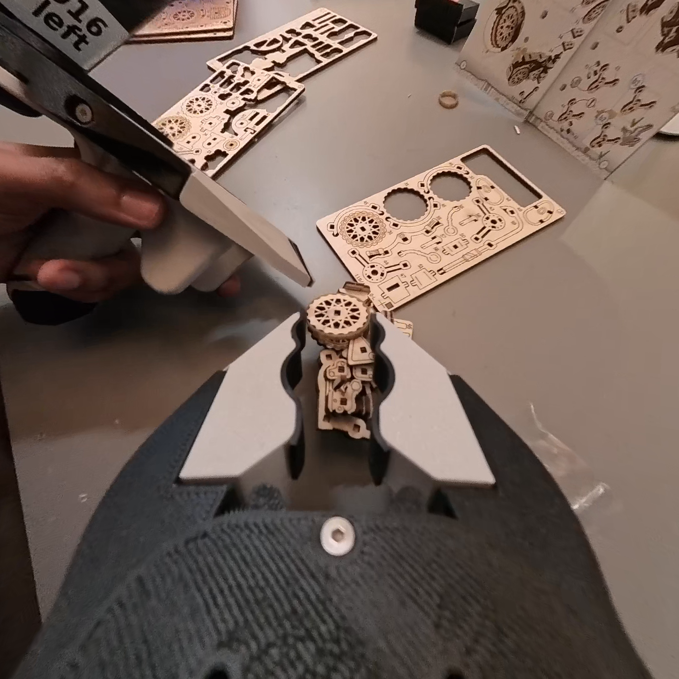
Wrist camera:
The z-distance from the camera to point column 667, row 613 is 13 cm.
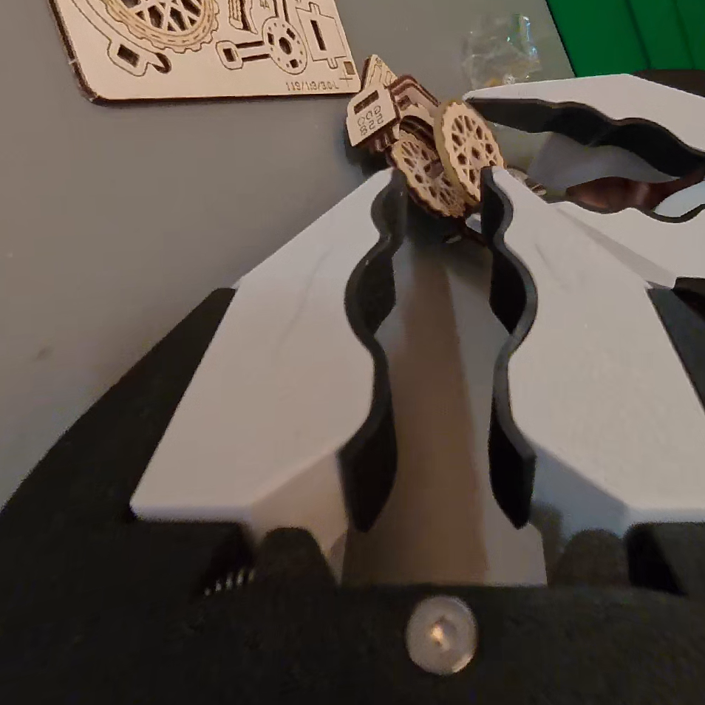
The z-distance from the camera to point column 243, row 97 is 14 cm.
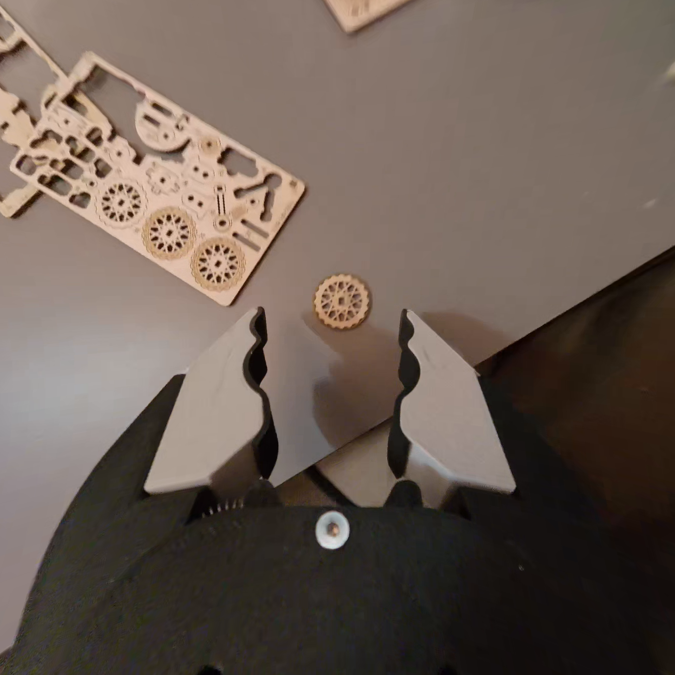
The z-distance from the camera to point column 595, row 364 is 16 cm.
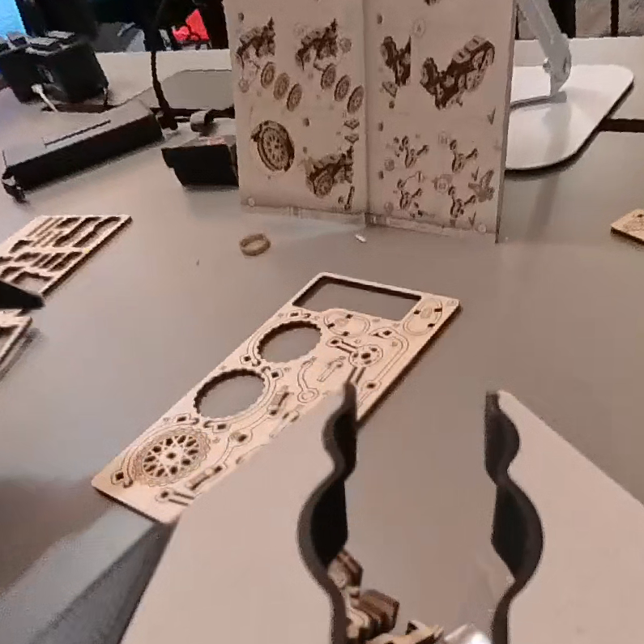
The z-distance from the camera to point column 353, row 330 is 33 cm.
